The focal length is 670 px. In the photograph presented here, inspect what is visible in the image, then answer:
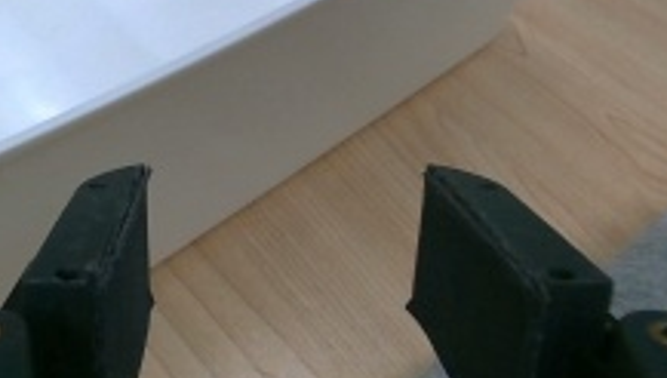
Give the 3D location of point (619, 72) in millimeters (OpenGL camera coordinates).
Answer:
(108, 45, -275)

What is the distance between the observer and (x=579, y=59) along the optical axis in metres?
0.276

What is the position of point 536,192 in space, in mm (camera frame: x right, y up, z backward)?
(66, -1, -235)

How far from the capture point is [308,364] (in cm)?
18.9

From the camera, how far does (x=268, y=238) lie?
210mm

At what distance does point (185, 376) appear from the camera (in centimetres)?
18.2

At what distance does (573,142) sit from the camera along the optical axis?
0.250 m

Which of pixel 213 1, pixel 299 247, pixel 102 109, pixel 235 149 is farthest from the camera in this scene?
pixel 213 1

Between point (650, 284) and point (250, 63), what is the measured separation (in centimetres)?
12.3

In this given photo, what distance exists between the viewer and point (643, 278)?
192 millimetres

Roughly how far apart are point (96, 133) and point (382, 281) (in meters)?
0.117

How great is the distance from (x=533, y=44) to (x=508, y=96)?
0.106ft

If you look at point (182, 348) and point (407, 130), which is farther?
point (407, 130)

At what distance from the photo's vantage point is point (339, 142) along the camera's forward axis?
0.226m

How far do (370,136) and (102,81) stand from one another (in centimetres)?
9.9

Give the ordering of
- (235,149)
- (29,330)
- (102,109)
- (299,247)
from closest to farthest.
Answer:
(29,330), (102,109), (235,149), (299,247)

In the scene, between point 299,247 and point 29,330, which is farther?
point 299,247

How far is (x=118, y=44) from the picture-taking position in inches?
9.76

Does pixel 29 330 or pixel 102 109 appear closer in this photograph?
pixel 29 330

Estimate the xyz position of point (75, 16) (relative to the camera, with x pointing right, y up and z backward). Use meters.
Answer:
(-0.103, 0.069, -0.253)

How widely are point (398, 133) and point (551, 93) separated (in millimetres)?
64

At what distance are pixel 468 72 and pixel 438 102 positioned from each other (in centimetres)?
2.1

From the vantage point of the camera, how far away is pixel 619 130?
10.09 inches
